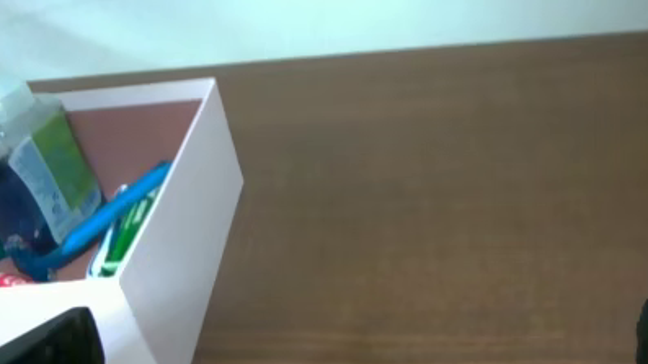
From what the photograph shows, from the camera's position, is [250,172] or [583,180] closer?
[583,180]

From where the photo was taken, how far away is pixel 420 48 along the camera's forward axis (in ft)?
1.987

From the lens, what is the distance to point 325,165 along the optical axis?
0.437m

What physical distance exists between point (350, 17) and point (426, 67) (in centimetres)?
11.0

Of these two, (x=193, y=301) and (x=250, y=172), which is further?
(x=250, y=172)

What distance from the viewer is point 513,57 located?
0.553 m

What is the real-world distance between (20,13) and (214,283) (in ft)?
1.594

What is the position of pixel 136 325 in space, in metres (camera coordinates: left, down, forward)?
(0.082, 0.063, 0.243)

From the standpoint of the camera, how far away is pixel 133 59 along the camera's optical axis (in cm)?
65.5

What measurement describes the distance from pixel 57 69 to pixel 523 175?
1.894ft

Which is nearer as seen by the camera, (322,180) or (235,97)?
(322,180)

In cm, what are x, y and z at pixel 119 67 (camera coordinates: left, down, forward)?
(25.3, -14.3, 66.3)

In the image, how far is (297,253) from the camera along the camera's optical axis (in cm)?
35.7

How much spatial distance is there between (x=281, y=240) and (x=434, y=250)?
10.4 centimetres

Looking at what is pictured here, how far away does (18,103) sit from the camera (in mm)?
332

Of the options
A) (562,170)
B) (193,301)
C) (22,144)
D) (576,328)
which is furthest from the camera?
(562,170)

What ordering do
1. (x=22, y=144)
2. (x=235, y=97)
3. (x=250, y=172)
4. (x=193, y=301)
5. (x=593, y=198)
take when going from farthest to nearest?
(x=235, y=97) → (x=250, y=172) → (x=593, y=198) → (x=22, y=144) → (x=193, y=301)

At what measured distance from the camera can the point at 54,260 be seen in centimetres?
36.1

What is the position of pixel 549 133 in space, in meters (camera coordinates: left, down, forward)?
(-0.188, -0.041, 0.429)

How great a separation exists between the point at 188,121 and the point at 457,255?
214mm

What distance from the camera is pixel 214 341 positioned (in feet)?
1.016

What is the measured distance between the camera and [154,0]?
60.6 cm

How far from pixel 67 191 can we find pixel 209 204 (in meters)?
0.103
